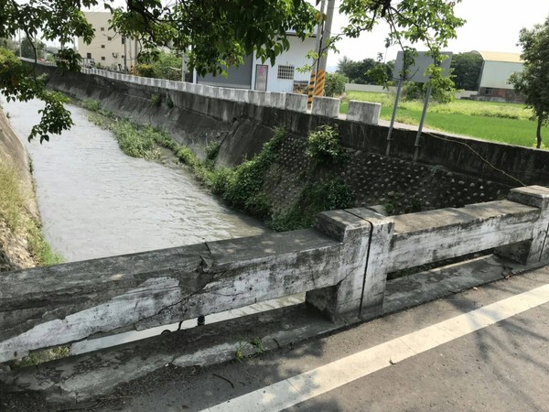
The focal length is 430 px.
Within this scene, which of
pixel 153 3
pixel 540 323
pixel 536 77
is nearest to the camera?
pixel 540 323

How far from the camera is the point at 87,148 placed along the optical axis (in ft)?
60.7

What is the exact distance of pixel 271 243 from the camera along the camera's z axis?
2811mm

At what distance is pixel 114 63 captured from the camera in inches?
2437

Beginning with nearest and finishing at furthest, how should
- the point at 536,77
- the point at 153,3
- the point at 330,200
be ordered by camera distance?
the point at 153,3
the point at 330,200
the point at 536,77

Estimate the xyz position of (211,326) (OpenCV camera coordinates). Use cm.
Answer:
(-42, 81, 287)

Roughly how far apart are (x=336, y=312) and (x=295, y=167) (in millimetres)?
7979

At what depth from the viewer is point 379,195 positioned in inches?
331

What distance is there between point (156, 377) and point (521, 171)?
20.5 ft

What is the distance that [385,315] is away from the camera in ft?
10.4

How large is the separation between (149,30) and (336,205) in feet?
16.5

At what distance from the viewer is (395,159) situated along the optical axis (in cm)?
847

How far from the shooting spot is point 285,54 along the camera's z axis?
3055cm

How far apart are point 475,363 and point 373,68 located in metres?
5.36

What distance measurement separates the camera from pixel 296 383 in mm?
2424

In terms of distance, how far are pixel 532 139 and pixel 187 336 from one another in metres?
13.6

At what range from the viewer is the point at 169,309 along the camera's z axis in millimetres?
2383

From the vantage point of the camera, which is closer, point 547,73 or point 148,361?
point 148,361

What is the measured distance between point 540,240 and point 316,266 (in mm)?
2882

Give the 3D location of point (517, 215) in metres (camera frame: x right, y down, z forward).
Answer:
(2.25, 0.09, 3.95)

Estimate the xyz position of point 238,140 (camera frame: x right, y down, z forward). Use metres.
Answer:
(-1.21, -2.20, 14.30)

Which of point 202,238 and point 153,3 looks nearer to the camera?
point 153,3

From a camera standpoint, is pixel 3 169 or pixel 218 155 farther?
pixel 218 155
